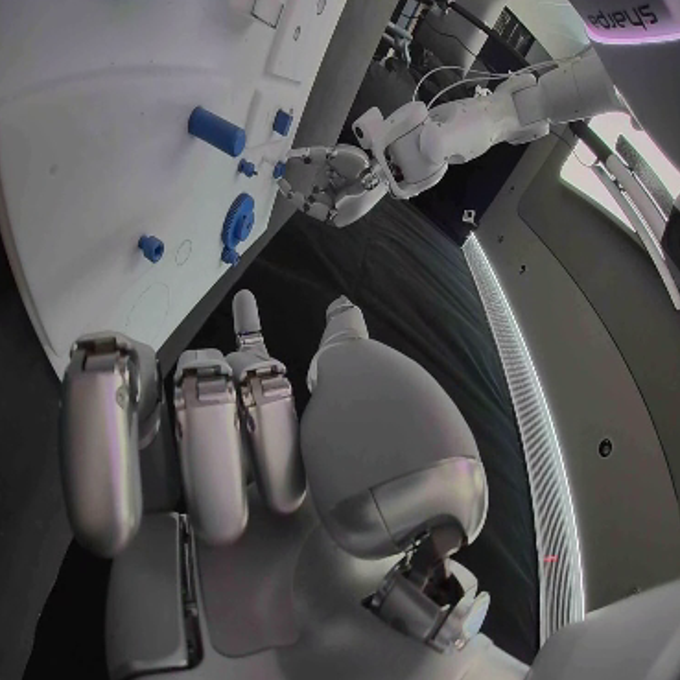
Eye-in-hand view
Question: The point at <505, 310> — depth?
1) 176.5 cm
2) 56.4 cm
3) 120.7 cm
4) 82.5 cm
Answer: 1

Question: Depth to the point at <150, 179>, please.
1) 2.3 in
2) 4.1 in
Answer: 2

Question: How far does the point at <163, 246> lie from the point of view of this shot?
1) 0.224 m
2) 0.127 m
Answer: 2

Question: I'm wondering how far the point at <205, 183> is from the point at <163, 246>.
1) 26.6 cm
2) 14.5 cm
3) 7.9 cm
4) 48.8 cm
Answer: 3

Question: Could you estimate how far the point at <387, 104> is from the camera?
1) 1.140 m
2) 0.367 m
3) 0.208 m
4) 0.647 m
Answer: 1

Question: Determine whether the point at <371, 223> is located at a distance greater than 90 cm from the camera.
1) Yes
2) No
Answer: 1

